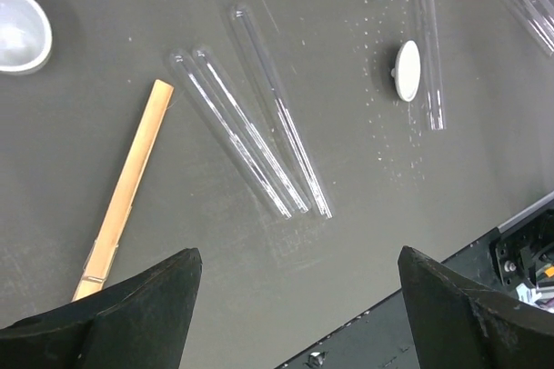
Ranking the objects by how close they appear to the image's bottom edge, closest first, does the wooden stick located at 100,260 rank above the small white round disc located at 407,69?
1: no
2: yes
Answer:
2
To close up the packing gap between the gripper and the small white round disc located at 407,69, which direction should the small white round disc located at 407,69 be pushed, as seen from the camera, right or left?
1: left
2: right
Answer:
1
If the picture were mirrored top-to-bottom, would the small white round disc located at 407,69 then sit nearer the top edge than the wooden stick located at 100,260?
1: yes
2: no
Answer:
2
Once the image is turned upside down by a half-turn rotation, is the wooden stick located at 100,260 on the left or right of the small white round disc located at 407,69?
1: right
2: left
Answer:
1
